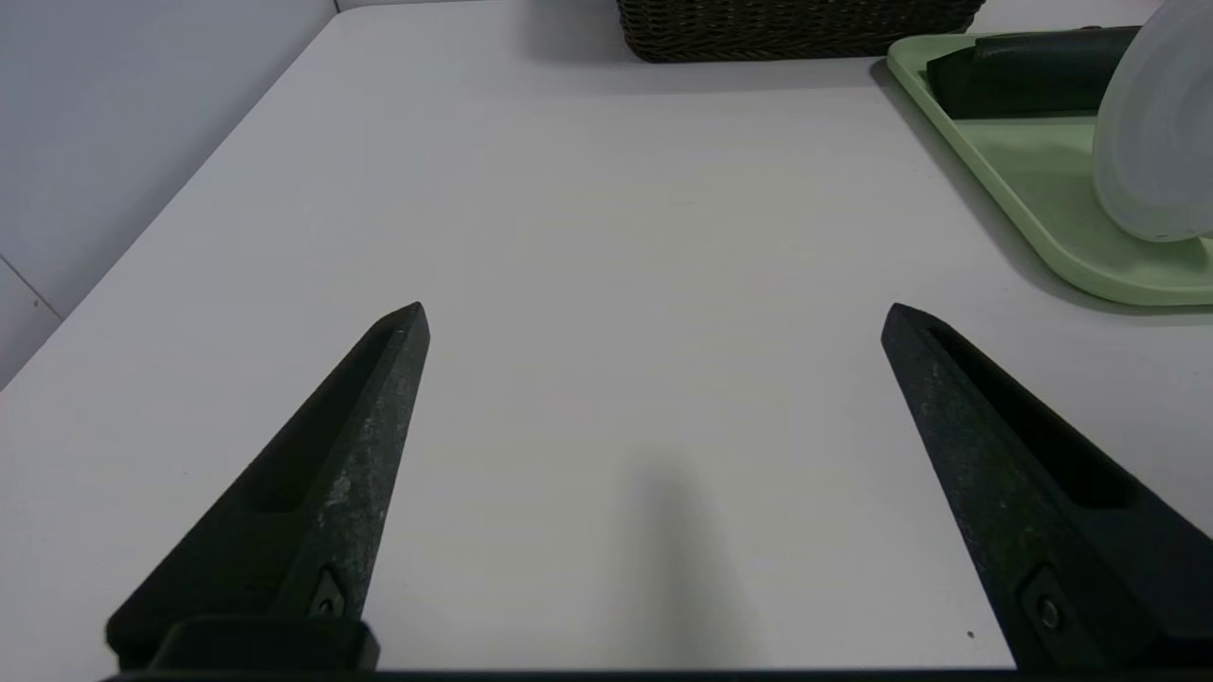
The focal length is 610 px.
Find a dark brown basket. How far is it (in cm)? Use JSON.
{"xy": [676, 29], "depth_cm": 40.9}
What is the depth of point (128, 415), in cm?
23.4
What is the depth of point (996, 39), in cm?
33.8
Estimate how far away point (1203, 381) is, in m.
0.22
